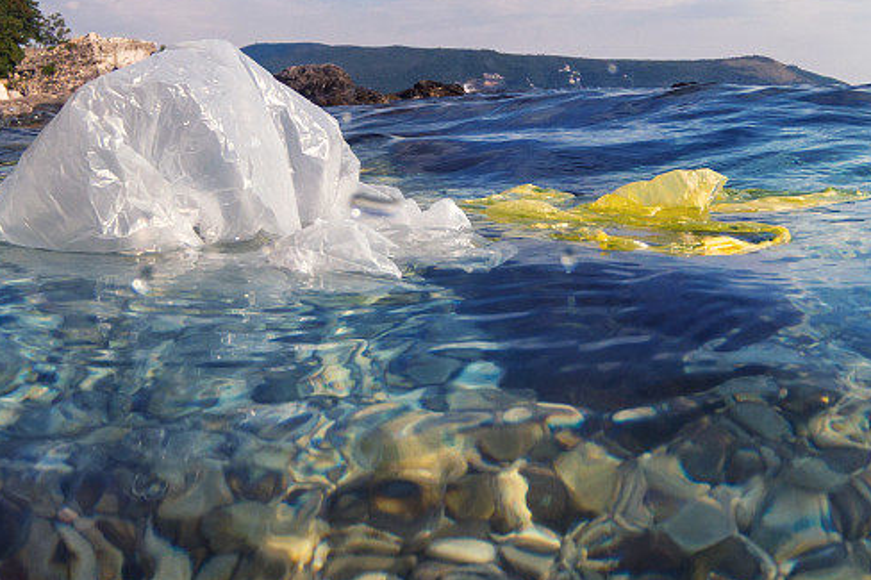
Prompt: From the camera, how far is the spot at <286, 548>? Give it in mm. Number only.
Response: 621

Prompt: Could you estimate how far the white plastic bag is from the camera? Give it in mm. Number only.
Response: 1010

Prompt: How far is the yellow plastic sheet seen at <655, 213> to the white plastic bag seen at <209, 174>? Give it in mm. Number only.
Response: 438

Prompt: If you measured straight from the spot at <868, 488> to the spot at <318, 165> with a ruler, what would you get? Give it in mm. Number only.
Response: 618

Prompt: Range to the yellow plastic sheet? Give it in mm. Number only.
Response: 1207

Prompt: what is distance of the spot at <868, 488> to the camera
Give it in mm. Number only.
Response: 641

